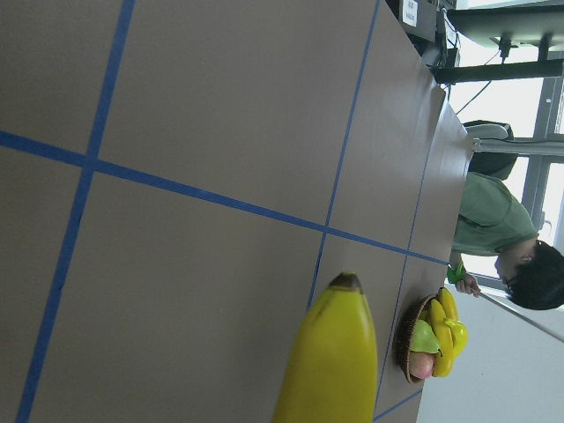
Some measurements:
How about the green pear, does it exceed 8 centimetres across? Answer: No.
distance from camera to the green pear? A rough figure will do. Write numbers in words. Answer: Ninety-six centimetres.
